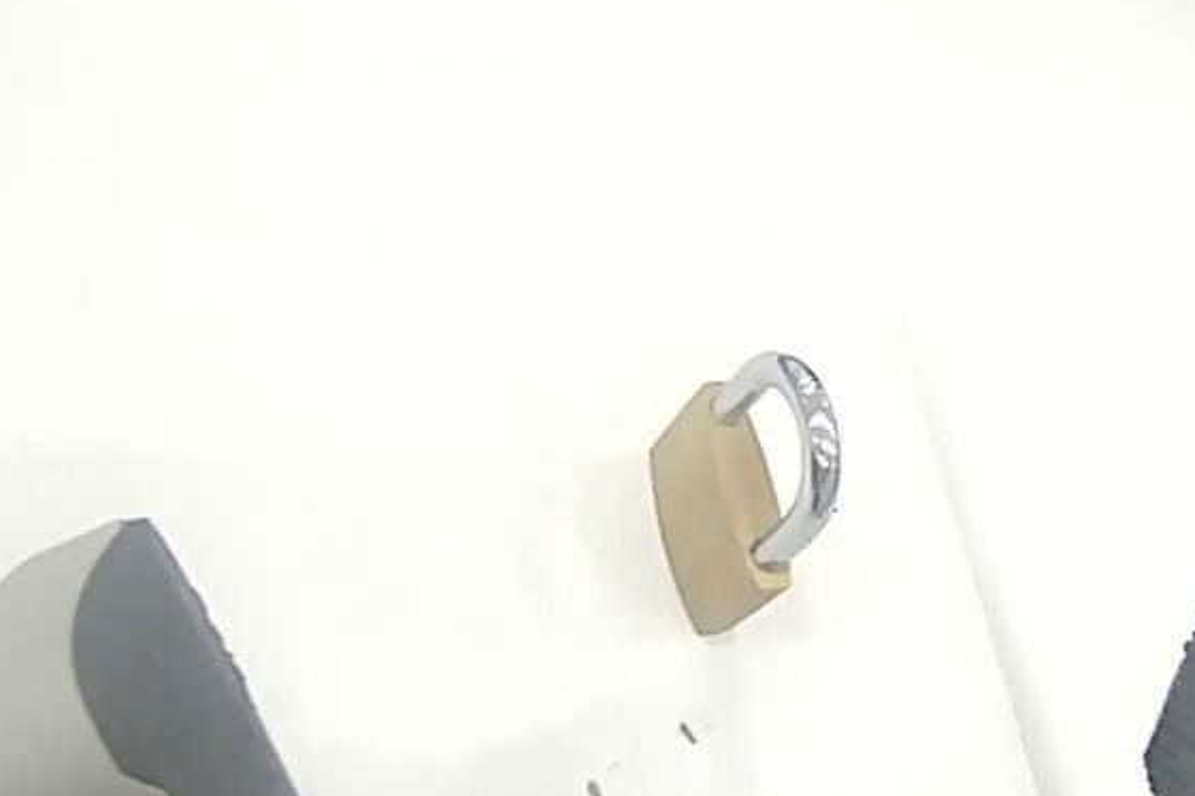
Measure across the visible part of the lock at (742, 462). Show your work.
Actual size: about 4.1 cm
Edges: (716, 382), (785, 588)
Size in pixels = sqrt((785 - 716)^2 + (588 - 382)^2) = 217 px
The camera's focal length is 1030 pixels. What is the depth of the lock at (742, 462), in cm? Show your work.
Distance = focal length * actual size / size in pixels = 1030 * 4.1 / 217 = 19.5 cm
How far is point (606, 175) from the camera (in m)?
0.248
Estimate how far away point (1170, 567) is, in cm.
27.8
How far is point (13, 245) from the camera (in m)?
0.186
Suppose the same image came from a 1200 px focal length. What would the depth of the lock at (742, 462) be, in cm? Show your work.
Distance = focal length * actual size / size in pixels = 1200 * 4.1 / 217 = 22.7 cm
